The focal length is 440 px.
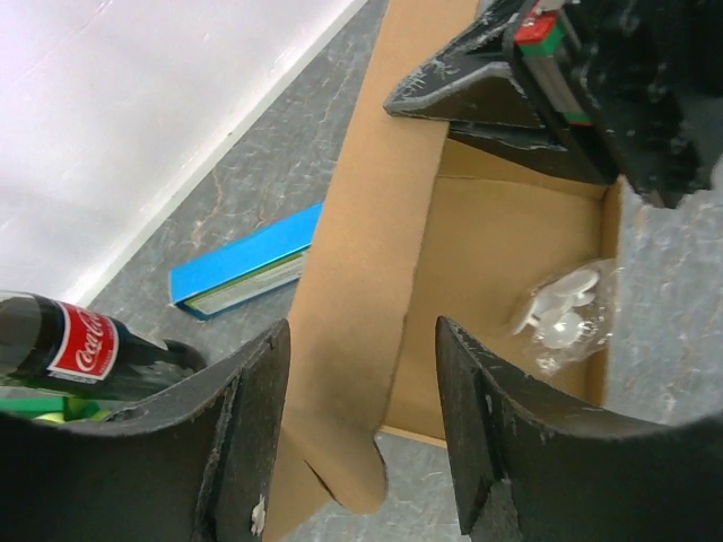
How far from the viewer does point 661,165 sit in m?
0.118

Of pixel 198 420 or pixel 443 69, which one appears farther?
pixel 443 69

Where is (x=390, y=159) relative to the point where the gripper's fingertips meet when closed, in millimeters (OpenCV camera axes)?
(11, -62, 19)

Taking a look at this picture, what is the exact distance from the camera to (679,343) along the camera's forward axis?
352 mm

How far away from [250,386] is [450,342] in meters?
0.057

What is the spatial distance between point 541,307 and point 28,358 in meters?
0.376

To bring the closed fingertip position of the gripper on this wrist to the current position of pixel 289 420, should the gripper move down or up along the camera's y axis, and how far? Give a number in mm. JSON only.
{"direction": "down", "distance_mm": 31}

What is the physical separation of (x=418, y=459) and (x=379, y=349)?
0.832ft

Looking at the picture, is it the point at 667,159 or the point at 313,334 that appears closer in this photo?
the point at 667,159

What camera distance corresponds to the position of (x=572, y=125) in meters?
0.115

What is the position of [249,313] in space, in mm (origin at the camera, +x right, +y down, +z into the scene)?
(-123, 42, 455)

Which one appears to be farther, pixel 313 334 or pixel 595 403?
pixel 595 403

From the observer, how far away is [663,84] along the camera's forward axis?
3.88 inches

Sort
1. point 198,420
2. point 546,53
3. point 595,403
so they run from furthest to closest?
point 595,403
point 546,53
point 198,420

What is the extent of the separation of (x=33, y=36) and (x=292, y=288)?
31.3 centimetres

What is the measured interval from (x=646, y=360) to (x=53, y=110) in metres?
0.572

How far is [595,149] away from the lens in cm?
12.2

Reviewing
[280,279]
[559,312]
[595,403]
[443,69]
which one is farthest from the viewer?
[280,279]

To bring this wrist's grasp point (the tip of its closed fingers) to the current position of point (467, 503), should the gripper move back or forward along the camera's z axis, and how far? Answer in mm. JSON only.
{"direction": "back", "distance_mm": 43}

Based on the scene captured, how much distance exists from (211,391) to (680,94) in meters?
0.123

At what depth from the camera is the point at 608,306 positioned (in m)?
0.366

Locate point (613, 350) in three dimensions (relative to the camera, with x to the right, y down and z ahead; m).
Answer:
(0.202, 0.065, 0.362)

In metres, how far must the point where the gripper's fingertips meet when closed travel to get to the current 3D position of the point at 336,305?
0.017

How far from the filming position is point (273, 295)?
0.456 meters

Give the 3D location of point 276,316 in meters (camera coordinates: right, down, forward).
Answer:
(-0.093, 0.045, 0.447)

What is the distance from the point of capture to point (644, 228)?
0.392m

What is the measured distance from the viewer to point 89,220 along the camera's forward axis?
49.7 centimetres
